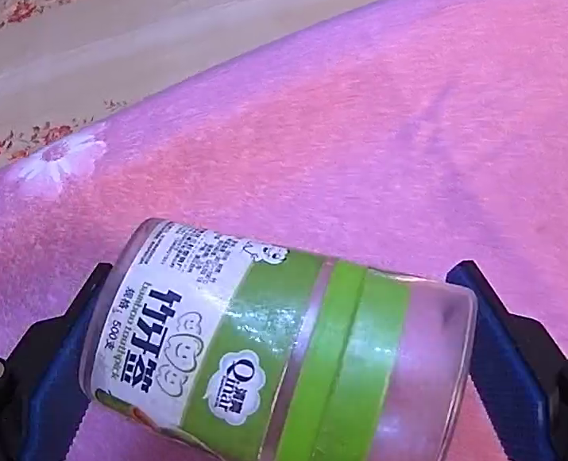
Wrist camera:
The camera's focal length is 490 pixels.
Operator: How far away from the viewer does point x=407, y=326 sit, in cm? No need to be exact. Return JSON.
Robot: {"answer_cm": 9}
Operator: Point x=173, y=451 to point x=239, y=200, how far, in cm? No need to be exact. Return JSON.
Robot: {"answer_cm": 9}
Operator: What's the depth of point x=23, y=267 in this frame, in cm? No need to be exact. Return JSON.
Robot: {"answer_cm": 16}
Operator: How far away from the viewer does point x=448, y=396 sit, in cm? No need to be exact. Return JSON.
Robot: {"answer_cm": 8}
Operator: Camera-to-point x=173, y=451 range, in cm? No need to be exact. Return JSON.
Robot: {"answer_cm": 13}
Operator: Point x=54, y=305 and point x=23, y=267: distance, in cm? No need to be exact. Return JSON.
Robot: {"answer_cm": 2}
Operator: What depth would a depth sensor at the camera report for point x=239, y=200, in cm? No need to be exact. Return JSON.
Robot: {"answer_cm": 17}
Operator: Distance of point x=90, y=228 from the lens, in cm? No need to be exact. Return JSON.
Robot: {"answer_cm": 17}
